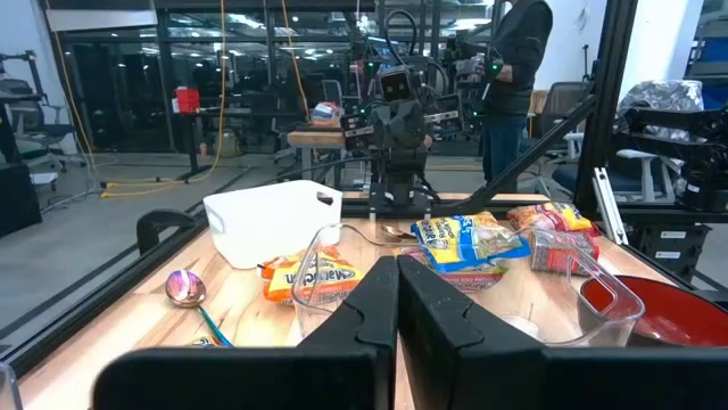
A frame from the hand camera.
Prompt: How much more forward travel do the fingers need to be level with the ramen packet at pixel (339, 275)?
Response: 306mm.

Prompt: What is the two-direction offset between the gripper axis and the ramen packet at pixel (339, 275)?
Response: Left 45mm; down 178mm.

